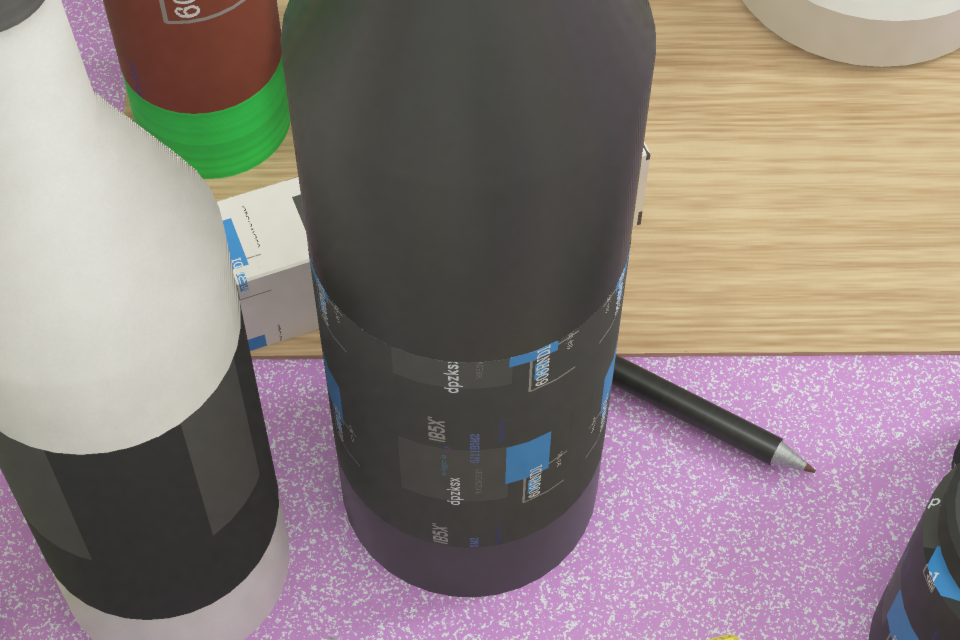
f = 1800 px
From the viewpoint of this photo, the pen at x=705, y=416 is 620 millimeters away.
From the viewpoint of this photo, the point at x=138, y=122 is 675 millimeters away.
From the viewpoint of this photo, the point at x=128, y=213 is 412 millimeters away.
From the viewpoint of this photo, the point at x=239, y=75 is 640 millimeters away.
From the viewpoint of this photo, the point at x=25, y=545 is 607 millimeters away.
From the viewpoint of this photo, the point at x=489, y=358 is 465 millimeters away.
